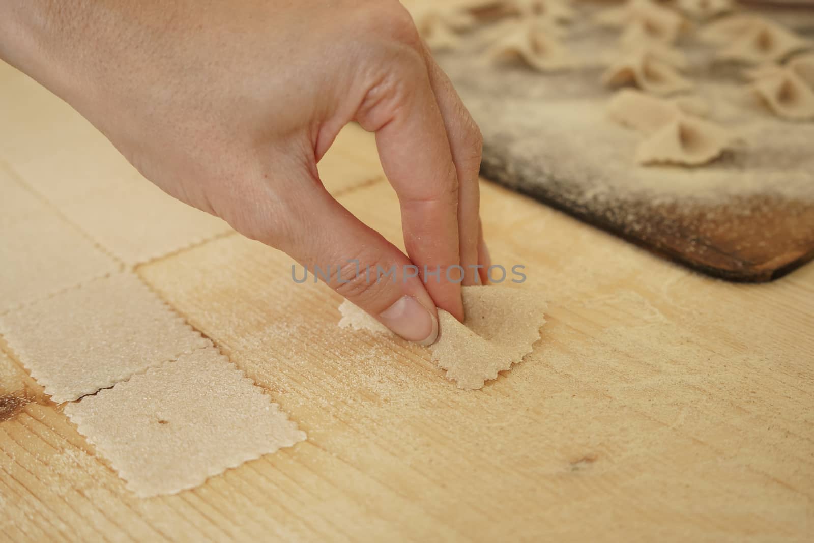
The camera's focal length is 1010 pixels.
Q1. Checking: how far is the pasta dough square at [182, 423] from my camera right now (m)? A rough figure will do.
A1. 0.24

